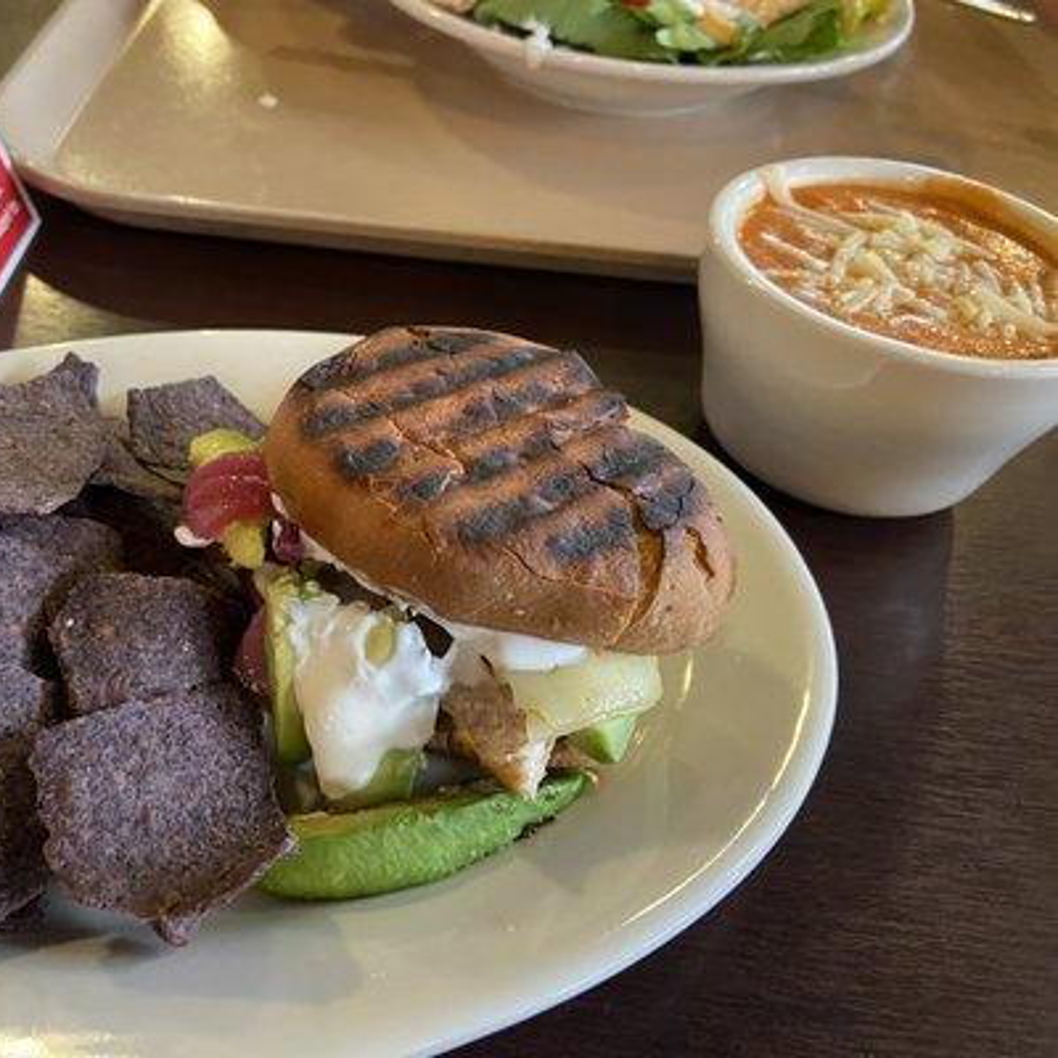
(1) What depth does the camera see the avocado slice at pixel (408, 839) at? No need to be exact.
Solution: 44 cm
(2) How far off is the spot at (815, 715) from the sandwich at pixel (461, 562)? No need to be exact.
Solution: 10 cm
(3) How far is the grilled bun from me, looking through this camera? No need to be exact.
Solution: 45 cm
